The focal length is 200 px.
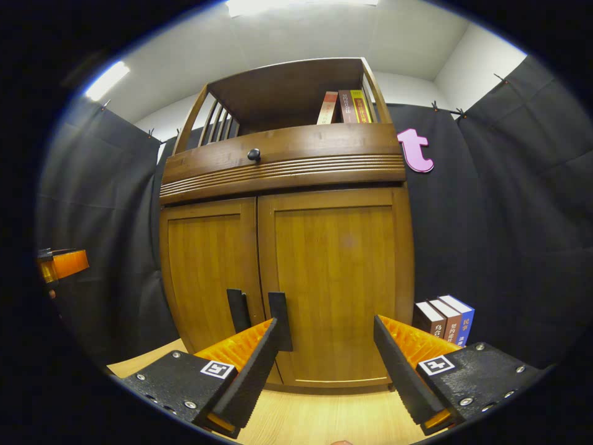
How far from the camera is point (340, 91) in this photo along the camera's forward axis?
21.99 inches

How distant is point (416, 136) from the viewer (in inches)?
33.30

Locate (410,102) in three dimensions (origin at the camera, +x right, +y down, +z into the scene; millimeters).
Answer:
(854, -1095, 1094)

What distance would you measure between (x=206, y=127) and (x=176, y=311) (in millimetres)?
692

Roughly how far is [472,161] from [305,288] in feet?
3.842

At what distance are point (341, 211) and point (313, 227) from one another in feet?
0.197

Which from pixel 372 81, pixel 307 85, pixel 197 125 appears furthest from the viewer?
pixel 197 125

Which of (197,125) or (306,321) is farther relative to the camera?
(197,125)

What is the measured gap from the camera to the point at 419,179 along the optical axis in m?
0.815

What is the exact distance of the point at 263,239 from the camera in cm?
37.8

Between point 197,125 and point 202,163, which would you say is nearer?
point 202,163

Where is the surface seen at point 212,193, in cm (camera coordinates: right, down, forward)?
(-18.1, -7.1, 39.5)

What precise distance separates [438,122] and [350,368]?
1.415 metres

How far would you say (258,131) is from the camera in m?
0.864

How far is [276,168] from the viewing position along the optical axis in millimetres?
375

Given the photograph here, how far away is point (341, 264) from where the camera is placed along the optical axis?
1.119 feet

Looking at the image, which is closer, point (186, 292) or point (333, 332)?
point (333, 332)

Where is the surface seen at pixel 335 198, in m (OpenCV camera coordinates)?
(0.070, -0.051, 0.353)

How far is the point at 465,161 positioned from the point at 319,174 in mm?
1006

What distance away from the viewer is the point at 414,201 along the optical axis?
80.8cm

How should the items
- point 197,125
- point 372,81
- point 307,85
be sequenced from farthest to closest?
point 197,125 > point 307,85 > point 372,81

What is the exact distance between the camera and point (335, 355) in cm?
32.4

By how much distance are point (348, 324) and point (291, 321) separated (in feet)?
0.372
